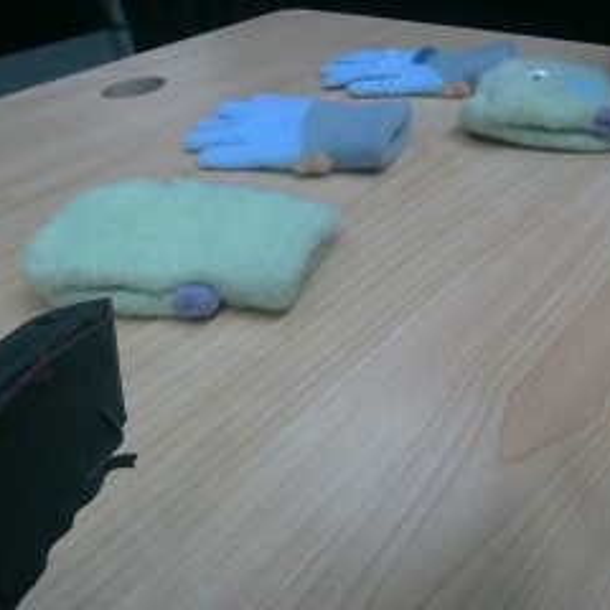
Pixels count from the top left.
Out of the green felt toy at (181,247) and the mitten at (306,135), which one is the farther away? The mitten.
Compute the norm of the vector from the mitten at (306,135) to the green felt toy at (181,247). 11.9 cm.
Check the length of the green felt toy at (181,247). 11.0 cm.
